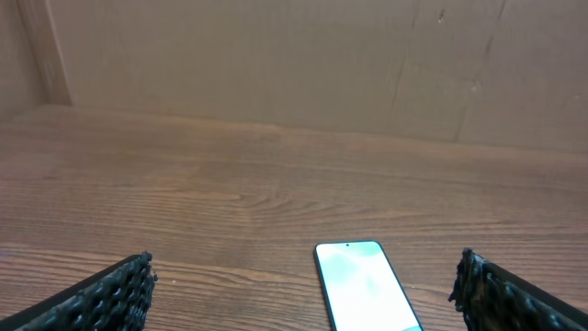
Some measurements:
- In which direction and by how much should the end effector translate sideways to align with the phone at 368,304?
- 6.7 cm to the right
- The phone at 368,304 — depth?
- 26.6 cm
- In the wrist camera's image, what's the vertical gap between the phone at 368,304 and the gripper's pointing direction?
- 15.6 cm down
